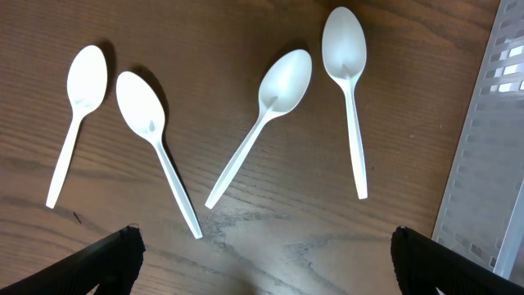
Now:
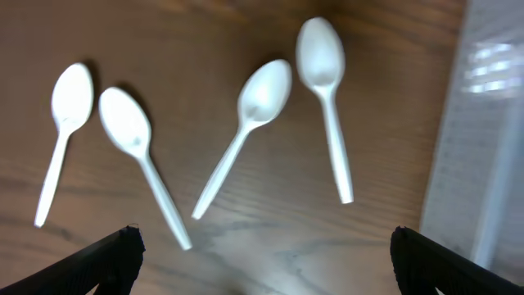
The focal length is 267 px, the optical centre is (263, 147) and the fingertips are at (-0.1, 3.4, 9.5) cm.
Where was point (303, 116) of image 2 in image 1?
[321, 108]
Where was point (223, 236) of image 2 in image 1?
[233, 226]
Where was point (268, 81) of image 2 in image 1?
[289, 71]
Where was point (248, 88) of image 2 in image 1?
[268, 78]
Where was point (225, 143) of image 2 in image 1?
[241, 132]
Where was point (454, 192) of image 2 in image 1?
[476, 193]
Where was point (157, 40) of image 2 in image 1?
[175, 24]
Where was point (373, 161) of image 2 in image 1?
[392, 157]
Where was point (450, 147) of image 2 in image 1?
[472, 147]
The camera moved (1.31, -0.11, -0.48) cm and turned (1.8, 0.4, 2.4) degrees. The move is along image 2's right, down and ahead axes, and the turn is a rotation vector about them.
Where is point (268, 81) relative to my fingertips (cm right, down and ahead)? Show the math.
In image 1: (289, 71)
Lens distortion: small
Without the rotation = (289, 71) rotated by (-1.8, -0.4, -2.4) degrees = (284, 79)
Disparity in x = 284 - 268 = 16 px
Pixels from centre = 284 - 263 = 21 px
Depth = (focal length * move right - pixels from centre * move ahead) / disparity = (267 * 1.31 - 21 * (-0.48)) / 16 = (349.77 - (-10.08)) / 16 = 359.85 / 16 = 22.5 cm
Right of the camera = (x - centre x) * depth / focal length = (268 - 263) * 22.5 / 267 = 0.4 cm
Down from the camera = (y - centre y) * depth / focal length = (81 - 147) * 22.5 / 267 = -5.6 cm
From the fingertips = (right, down, depth) - fingertips = (0.4, -5.6, 22.5) - (-0.1, 3.4, 9.5) = (0.5, -9.0, 13.0) cm
Between the fingers? no
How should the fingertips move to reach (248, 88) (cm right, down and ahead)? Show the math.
In image 1: (268, 78)
Lens distortion: small
Without the rotation = (268, 78) rotated by (-1.8, -0.4, -2.4) degrees = (263, 87)
Disparity in x = 263 - 248 = 15 px
Pixels from centre = 263 - 263 = 0 px
Depth = (focal length * move right - pixels from centre * move ahead) / disparity = (267 * 1.31 - 0 * (-0.48)) / 15 = (349.77 - 0) / 15 = 349.77 / 15 = 23.3 cm
Right of the camera = (x - centre x) * depth / focal length = (248 - 263) * 23.3 / 267 = -1.3 cm
Down from the camera = (y - centre y) * depth / focal length = (88 - 147) * 23.3 / 267 = -5.1 cm
From the fingertips = (right, down, depth) - fingertips = (-1.3, -5.1, 23.3) - (-0.1, 3.4, 9.5) = (-1.2, -8.5, 13.8) cm
Between the fingers? no
